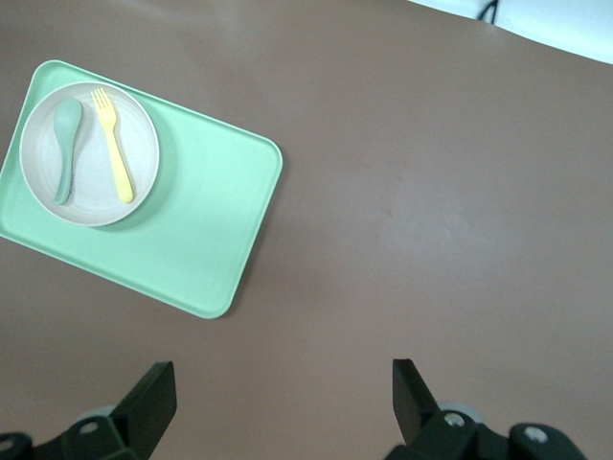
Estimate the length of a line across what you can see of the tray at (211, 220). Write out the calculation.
True size ≈ 37.7 cm
Opposite edges: (11, 143), (256, 236)
Size in pixels = √((256 − 11)² + (236 − 143)²) = 262 px
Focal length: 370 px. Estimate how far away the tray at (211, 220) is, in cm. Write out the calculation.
Distance = focal length × true size / size in pixels = 370 × 37.7 / 262 = 53.2 cm
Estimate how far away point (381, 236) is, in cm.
51.3
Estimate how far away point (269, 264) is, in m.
0.522
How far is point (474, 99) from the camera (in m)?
0.501
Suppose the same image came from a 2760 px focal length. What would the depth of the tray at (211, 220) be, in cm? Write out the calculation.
Distance = focal length × true size / size in pixels = 2760 × 37.7 / 262 = 397.1 cm
